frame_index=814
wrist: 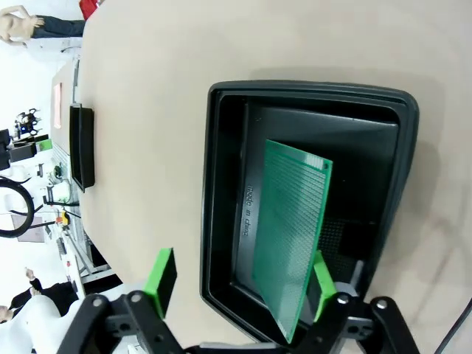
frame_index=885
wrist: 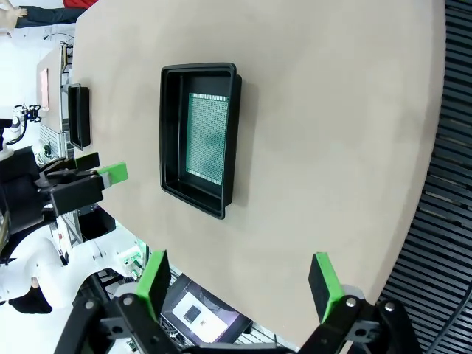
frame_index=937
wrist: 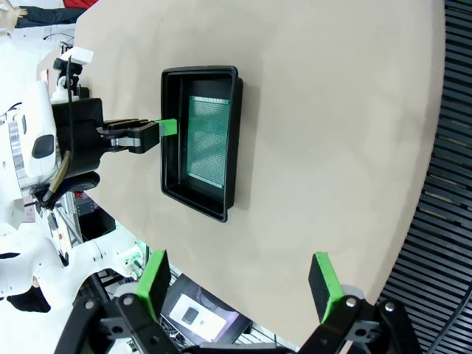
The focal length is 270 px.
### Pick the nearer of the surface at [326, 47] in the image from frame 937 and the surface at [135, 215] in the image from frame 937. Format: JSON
{"answer": "surface at [326, 47] in the image from frame 937"}

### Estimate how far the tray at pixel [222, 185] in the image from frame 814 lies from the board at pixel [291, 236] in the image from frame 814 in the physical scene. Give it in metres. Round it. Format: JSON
{"answer_m": 0.08}

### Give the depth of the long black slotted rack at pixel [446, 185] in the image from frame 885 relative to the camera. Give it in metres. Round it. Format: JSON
{"answer_m": 0.17}

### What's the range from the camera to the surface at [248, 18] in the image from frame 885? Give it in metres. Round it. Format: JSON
{"answer_m": 0.28}

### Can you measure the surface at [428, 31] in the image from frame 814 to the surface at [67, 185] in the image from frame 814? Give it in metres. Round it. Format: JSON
{"answer_m": 1.79}

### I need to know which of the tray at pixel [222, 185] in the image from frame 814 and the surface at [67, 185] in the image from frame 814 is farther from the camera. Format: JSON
{"answer": "surface at [67, 185] in the image from frame 814"}

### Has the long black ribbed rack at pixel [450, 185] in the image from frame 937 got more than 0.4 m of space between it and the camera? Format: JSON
{"answer": false}

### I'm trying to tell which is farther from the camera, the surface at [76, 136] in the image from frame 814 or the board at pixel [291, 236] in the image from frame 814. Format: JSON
{"answer": "surface at [76, 136] in the image from frame 814"}

